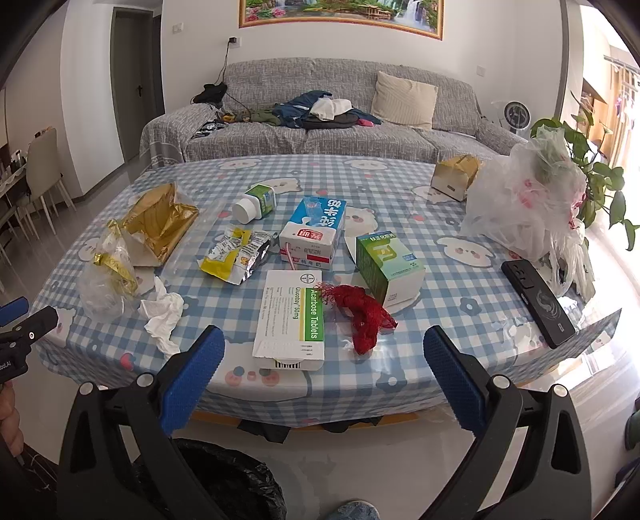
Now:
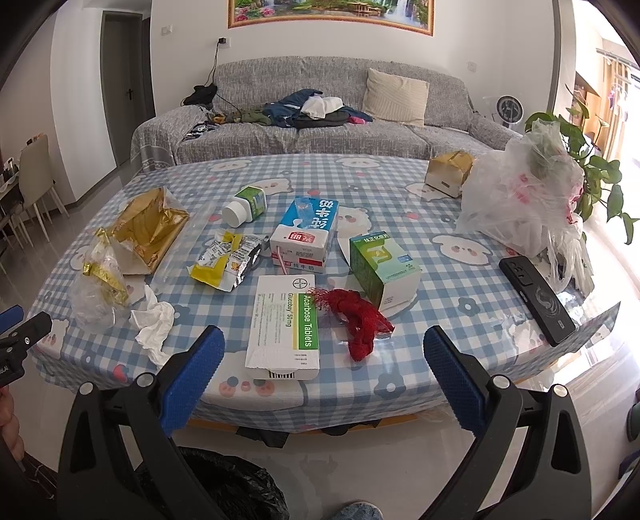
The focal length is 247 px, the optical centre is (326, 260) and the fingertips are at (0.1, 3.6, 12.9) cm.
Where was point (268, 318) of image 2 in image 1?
[275, 310]
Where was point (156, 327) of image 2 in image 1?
[165, 316]
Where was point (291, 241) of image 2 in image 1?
[300, 237]
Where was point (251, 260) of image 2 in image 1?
[260, 255]
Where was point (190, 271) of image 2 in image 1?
[200, 264]
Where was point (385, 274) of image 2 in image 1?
[389, 271]
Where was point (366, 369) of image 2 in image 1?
[369, 363]
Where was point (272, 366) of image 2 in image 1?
[279, 356]
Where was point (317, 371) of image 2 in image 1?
[322, 362]
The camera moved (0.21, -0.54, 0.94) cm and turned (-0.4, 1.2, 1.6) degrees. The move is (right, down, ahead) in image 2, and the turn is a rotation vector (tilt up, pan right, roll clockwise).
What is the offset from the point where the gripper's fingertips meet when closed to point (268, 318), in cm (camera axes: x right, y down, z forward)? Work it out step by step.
Match in image 1: (275, 310)
Lens distortion: small
Without the rotation = (275, 310) rotated by (0.4, -1.2, -1.6) degrees = (271, 310)
Parallax in y = 310 - 318 = -8 px, too small to triangulate
Estimated depth ≈ 21.8 cm
Right of the camera ≈ -5.3 cm
Down from the camera ≈ 5.3 cm
From the fingertips = (right, down, depth) - fingertips = (-5.3, 5.3, 21.8) - (0.1, 3.6, 12.9) = (-5.4, 1.7, 8.9) cm
Between the fingers? no
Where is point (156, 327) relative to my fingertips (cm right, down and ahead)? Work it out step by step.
Match in image 1: (165, 316)
Lens distortion: too large to triangulate
Estimated depth ≈ 20.0 cm
Right of the camera ≈ -17.2 cm
Down from the camera ≈ 6.7 cm
From the fingertips = (right, down, depth) - fingertips = (-17.2, 6.7, 20.0) - (0.1, 3.6, 12.9) = (-17.3, 3.1, 7.1) cm
Between the fingers? no
